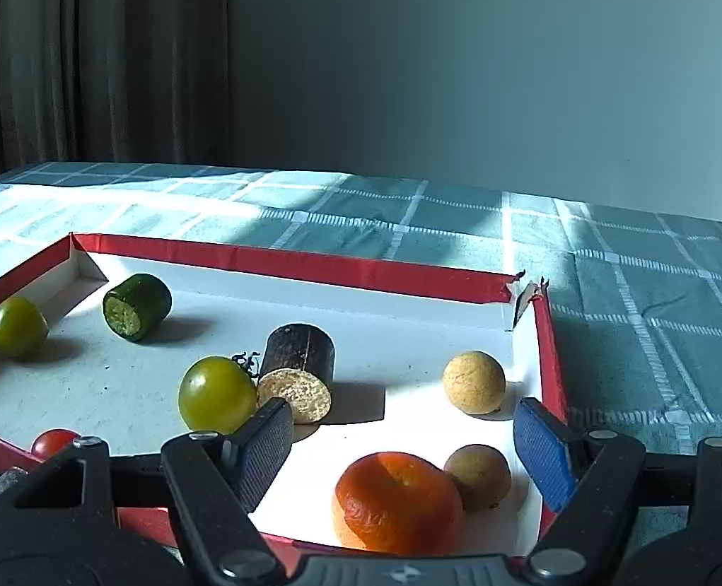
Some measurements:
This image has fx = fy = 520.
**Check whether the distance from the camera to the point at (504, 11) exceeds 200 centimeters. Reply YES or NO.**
NO

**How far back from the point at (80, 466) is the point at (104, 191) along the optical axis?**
43.3 centimeters

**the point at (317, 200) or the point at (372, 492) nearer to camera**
The point at (372, 492)

